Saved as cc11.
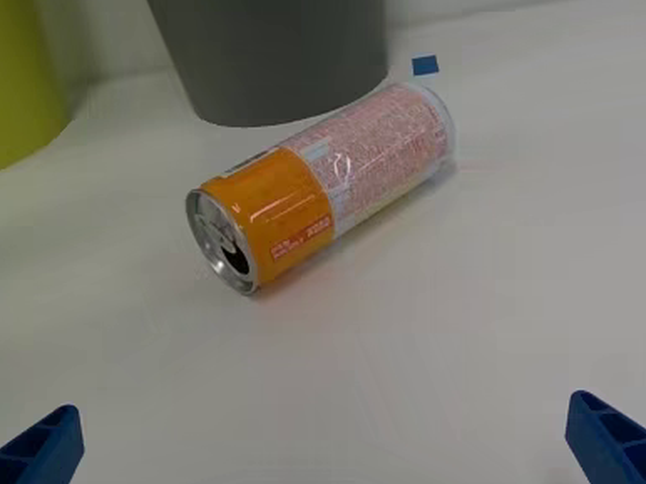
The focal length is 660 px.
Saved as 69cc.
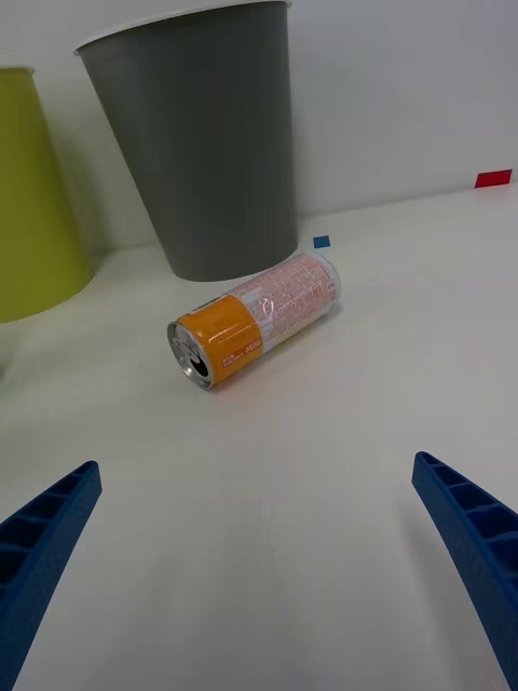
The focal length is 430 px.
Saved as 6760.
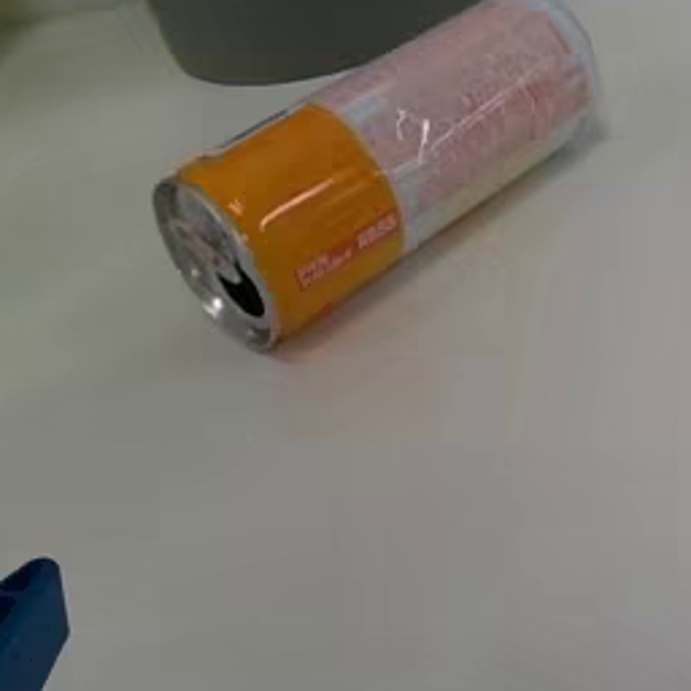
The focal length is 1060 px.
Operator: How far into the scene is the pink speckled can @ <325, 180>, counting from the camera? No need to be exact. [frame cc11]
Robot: 29 cm
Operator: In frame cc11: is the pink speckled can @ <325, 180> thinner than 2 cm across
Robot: No
